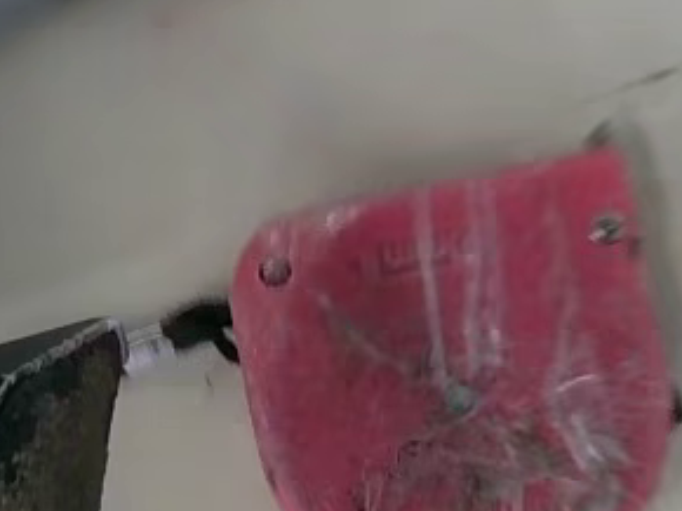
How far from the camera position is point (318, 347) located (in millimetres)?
114

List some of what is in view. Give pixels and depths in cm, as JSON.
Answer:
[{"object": "tape measure", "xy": [464, 375], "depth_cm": 11.4}]

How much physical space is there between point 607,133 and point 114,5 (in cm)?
8.0

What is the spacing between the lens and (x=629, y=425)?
114 millimetres

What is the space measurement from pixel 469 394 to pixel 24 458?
0.058m

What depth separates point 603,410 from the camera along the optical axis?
4.48 inches

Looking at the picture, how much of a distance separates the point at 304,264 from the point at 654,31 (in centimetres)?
7.3

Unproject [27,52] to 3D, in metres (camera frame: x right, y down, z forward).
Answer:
(-0.048, -0.031, 0.143)

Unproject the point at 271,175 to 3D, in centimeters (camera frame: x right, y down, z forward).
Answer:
(-1.1, -1.2, 14.1)

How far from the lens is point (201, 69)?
0.144 metres

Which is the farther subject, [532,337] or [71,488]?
[532,337]

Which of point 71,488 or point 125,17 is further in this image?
point 125,17

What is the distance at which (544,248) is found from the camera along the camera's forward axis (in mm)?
117

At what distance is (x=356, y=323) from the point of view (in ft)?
0.377

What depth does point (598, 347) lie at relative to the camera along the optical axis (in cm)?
11.5

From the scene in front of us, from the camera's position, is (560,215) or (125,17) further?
(125,17)

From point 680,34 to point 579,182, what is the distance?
0.149 ft

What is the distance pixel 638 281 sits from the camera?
11.7 centimetres
